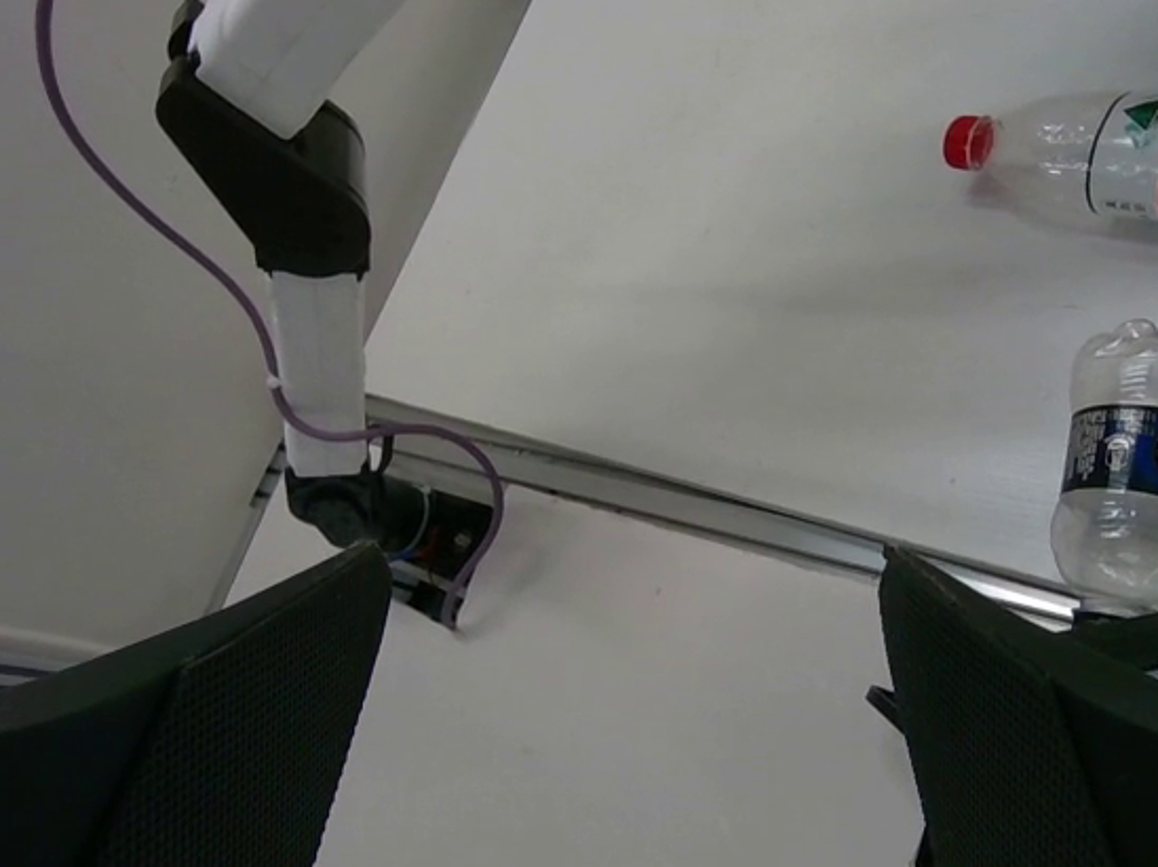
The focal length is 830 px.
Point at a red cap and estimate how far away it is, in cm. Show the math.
Position in the image: (969, 140)
Edge pixels: (968, 117), (968, 169)
Size in the image = 169 − 117 = 52 px
Actual size ≈ 3.1 cm
Distance from the camera = focal length × actual size / size in the image = 830 × 3.1 / 52 = 49.5 cm
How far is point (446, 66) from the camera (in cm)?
105.1
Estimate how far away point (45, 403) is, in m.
0.798
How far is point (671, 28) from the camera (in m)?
0.810
